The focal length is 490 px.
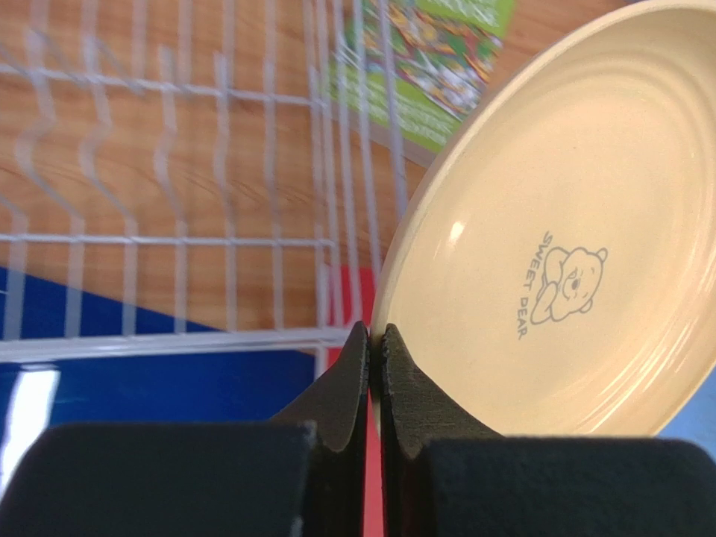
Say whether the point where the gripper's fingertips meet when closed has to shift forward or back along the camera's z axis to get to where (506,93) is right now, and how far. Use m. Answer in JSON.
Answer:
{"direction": "back", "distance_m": 0.030}

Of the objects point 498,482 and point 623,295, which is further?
point 623,295

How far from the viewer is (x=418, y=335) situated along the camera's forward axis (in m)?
0.157

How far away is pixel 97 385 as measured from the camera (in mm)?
303

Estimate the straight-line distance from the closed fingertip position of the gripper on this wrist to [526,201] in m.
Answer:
0.069

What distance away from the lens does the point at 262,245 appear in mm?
353

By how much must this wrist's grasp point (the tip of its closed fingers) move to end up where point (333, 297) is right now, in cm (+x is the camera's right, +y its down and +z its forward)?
(-2.3, 0.1, 19.9)

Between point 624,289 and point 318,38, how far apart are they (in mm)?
328

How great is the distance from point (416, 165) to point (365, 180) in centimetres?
5.0

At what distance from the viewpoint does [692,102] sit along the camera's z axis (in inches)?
6.63

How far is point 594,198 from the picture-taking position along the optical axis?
17.7 cm

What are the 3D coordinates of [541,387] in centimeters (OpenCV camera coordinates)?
(7.9, 5.1, 20.3)

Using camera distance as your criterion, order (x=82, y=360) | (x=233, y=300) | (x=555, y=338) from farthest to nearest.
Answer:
(x=233, y=300) → (x=82, y=360) → (x=555, y=338)

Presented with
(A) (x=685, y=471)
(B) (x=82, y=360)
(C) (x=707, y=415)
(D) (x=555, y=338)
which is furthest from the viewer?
(C) (x=707, y=415)

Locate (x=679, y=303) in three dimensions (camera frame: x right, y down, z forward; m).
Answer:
(0.148, 0.016, 0.215)

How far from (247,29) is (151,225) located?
0.182 meters

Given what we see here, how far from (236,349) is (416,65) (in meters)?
0.273

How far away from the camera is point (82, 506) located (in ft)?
0.102

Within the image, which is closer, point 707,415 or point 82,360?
point 82,360

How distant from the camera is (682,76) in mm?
159

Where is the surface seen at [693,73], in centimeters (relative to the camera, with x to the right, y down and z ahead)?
(11.4, -6.7, 15.9)

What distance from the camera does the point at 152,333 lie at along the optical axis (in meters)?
0.320

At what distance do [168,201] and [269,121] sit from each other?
100mm

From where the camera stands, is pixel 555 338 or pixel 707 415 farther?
pixel 707 415

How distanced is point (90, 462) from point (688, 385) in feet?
0.843

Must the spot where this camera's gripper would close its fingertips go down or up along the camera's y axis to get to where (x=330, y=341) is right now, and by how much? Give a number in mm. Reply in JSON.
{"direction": "down", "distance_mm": 31}

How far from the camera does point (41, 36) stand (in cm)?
34.1
